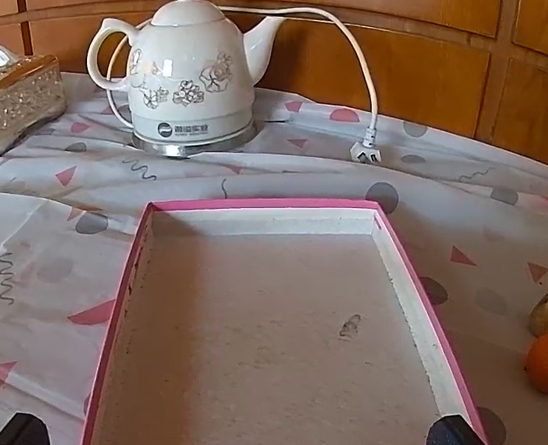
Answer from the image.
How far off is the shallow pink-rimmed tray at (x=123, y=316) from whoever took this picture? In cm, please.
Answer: 25.7 cm
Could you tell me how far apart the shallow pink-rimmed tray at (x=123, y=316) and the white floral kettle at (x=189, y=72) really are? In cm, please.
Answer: 29.4 cm
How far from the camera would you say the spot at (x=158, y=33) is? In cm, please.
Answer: 45.6 cm
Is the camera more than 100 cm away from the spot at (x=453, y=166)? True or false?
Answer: False
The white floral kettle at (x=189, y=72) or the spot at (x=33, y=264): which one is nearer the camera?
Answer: The spot at (x=33, y=264)
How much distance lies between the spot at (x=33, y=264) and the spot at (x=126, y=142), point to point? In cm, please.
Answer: 24.6 cm
